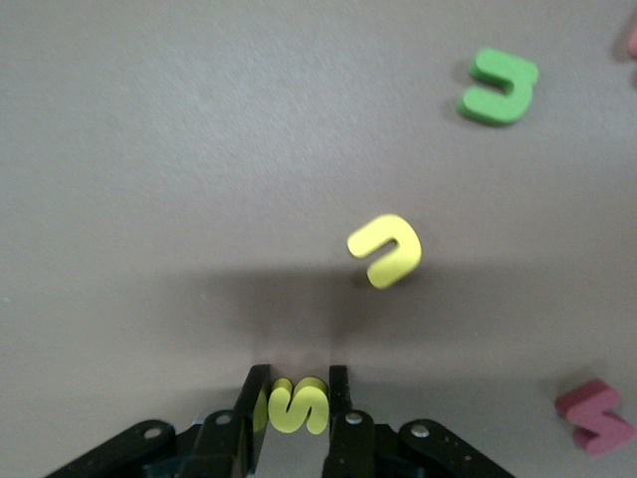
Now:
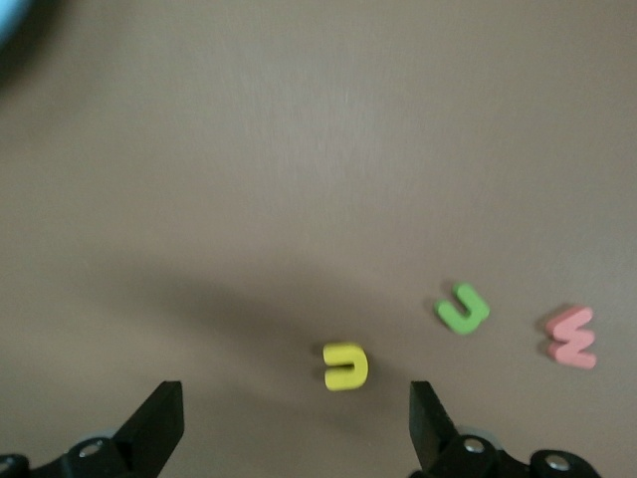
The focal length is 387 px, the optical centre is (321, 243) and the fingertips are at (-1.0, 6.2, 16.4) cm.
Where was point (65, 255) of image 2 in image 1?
out of view
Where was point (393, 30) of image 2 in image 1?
out of view
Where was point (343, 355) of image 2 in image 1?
[375, 236]
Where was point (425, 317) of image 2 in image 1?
[453, 128]
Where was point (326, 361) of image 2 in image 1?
[358, 255]
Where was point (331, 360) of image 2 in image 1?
[364, 251]
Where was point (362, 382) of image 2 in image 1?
[419, 255]
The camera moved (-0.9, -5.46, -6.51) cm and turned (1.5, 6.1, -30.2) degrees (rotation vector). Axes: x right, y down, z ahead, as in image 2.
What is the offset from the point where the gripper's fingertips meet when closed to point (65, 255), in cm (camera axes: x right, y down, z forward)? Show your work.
Same point in image 1: out of view, so can't triangulate
Estimated depth ≈ 20.5 cm
Right of the camera = (x - centre x) * depth / focal length = (65 - 321) * 20.5 / 387 = -13.6 cm
Down from the camera = (y - centre y) * depth / focal length = (255 - 243) * 20.5 / 387 = 0.6 cm
From the fingertips = (right, down, depth) - fingertips = (-13.6, 0.6, 20.5) - (-1.0, 6.2, 16.4) = (-12.6, -5.6, 4.1) cm
Would the fingertips close on that exact spot? no
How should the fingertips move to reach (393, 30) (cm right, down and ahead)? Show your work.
Same point in image 1: out of view, so can't triangulate
Estimated depth ≈ 20.5 cm
Right of the camera = (x - centre x) * depth / focal length = (393 - 321) * 20.5 / 387 = 3.8 cm
Down from the camera = (y - centre y) * depth / focal length = (30 - 243) * 20.5 / 387 = -11.3 cm
From the fingertips = (right, down, depth) - fingertips = (3.8, -11.3, 20.5) - (-1.0, 6.2, 16.4) = (4.8, -17.5, 4.1) cm
Would the fingertips close on that exact spot? no
